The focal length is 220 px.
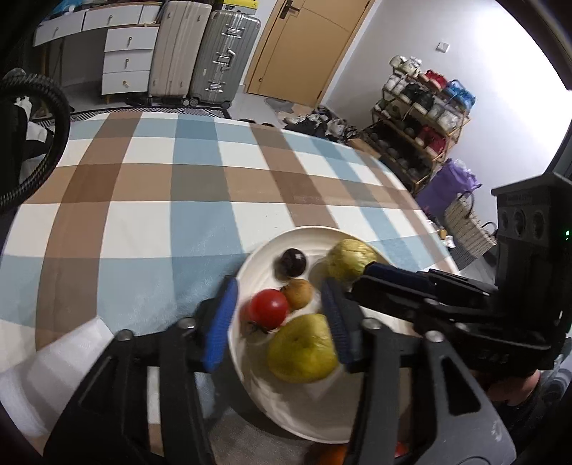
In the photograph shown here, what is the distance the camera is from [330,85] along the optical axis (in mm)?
2074

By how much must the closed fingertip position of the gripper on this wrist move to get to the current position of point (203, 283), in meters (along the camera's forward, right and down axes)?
(0.034, -0.061, 0.012)

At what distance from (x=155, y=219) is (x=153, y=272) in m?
0.055

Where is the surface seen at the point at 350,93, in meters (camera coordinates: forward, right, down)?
(1.928, 0.732, -1.372)

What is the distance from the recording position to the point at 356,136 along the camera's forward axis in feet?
5.414

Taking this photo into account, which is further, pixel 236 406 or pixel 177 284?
pixel 177 284

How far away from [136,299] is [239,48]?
5.076 ft

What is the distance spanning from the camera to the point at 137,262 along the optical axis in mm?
151

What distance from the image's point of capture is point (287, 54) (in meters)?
1.646

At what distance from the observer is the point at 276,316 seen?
0.450ft

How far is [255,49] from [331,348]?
216.8cm

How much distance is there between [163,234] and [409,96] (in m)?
1.631

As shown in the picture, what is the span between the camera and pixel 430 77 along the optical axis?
100.3 centimetres

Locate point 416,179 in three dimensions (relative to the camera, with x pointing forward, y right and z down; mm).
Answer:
(1290, 936, -310)

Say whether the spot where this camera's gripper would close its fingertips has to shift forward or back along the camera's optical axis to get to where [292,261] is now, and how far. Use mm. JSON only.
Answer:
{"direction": "forward", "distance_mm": 51}

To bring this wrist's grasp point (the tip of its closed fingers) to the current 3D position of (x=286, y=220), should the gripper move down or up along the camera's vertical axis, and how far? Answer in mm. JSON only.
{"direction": "up", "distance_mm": 39}

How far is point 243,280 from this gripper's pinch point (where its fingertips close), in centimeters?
3.6

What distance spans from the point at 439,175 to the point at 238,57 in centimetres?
151.8

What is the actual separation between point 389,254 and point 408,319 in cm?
19.6

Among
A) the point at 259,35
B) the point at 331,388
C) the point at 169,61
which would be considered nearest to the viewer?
the point at 331,388

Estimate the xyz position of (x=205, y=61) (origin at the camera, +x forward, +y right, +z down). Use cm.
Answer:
(107.6, -49.1, -105.6)

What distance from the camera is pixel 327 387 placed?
0.447ft

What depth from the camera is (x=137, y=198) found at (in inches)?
7.41

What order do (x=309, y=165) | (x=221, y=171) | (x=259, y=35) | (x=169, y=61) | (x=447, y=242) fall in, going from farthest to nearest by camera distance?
(x=259, y=35), (x=169, y=61), (x=447, y=242), (x=309, y=165), (x=221, y=171)

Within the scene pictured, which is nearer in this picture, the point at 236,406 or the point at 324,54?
the point at 236,406

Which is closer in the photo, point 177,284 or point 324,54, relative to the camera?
point 177,284

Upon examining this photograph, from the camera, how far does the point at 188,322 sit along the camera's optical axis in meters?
0.076
